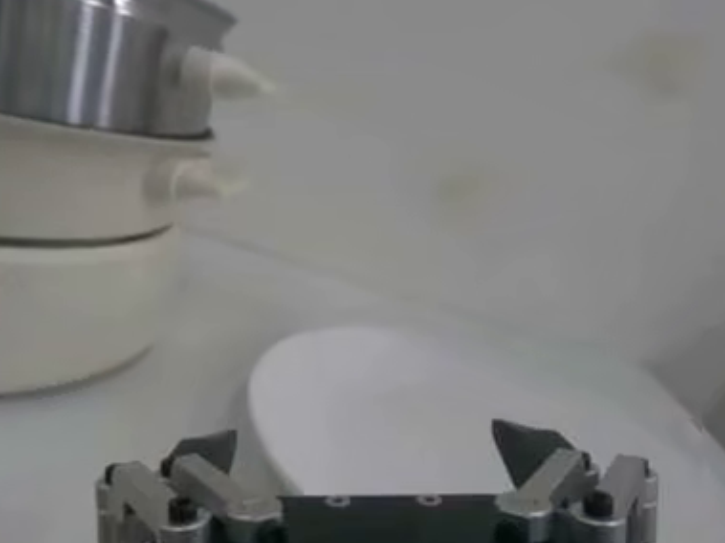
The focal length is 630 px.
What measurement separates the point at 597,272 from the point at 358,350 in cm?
36.7

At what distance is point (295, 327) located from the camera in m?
0.55

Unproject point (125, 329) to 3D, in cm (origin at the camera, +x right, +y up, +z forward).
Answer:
(-14.1, -3.5, 36.8)

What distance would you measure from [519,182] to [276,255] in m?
0.28

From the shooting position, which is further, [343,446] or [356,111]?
[356,111]

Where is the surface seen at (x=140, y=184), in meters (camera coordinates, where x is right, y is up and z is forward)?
(-0.120, 0.047, 0.336)

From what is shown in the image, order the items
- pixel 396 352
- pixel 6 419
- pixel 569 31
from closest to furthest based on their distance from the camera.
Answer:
pixel 6 419 → pixel 396 352 → pixel 569 31

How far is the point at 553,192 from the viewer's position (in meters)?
0.70

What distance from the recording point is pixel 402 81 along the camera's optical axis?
0.68 meters

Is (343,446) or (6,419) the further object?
(343,446)

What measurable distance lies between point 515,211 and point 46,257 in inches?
20.43

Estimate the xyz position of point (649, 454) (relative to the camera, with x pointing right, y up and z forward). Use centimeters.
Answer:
(20.7, -13.2, 45.6)

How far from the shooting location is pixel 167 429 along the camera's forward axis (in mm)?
345

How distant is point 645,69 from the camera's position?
26.30 inches

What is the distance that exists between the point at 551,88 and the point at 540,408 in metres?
0.35

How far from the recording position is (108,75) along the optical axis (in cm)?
29.5

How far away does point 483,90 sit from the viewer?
0.68 meters

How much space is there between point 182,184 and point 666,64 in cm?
55.0

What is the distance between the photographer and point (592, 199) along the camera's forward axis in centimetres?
70.2

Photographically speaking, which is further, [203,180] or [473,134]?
[473,134]

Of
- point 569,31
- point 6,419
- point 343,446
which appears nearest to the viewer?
point 6,419

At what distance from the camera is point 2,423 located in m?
0.31

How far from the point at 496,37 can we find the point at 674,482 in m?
0.46
